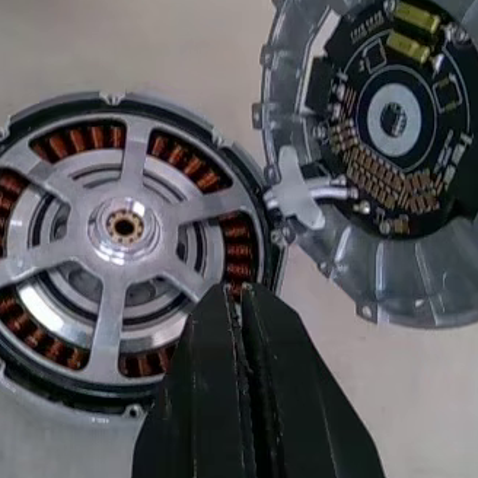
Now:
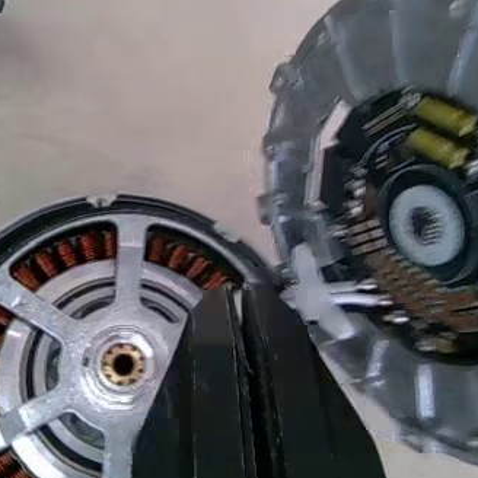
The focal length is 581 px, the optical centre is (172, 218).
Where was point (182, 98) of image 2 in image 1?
[184, 23]
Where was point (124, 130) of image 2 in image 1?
[128, 48]
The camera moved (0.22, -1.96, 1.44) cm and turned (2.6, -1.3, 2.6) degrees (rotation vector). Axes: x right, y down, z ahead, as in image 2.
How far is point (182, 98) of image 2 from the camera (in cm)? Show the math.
In image 1: (184, 23)
Lens distortion: small
Without the rotation = (184, 23) rotated by (-2.6, 1.3, -2.6) degrees = (189, 51)
Shift in y = 51 - 98 = -47 px
Pixels from centre = 51 - 218 = -167 px
Depth = (focal length * move down - pixels from centre * move ahead) / shift = (581 * (-1.96) - (-167) * 1.44) / (-47) = (-1138.76 - (-240.48)) / (-47) = -898.28 / (-47) = 19.1 cm
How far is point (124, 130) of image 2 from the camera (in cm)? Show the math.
In image 1: (128, 48)
Lens distortion: small
Without the rotation = (128, 48) rotated by (-2.6, 1.3, -2.6) degrees = (135, 78)
Shift in y = 78 - 130 = -52 px
Pixels from centre = 78 - 218 = -140 px
Depth = (focal length * move down - pixels from centre * move ahead) / shift = (581 * (-1.96) - (-140) * 1.44) / (-52) = (-1138.76 - (-201.6)) / (-52) = -937.16 / (-52) = 18.0 cm
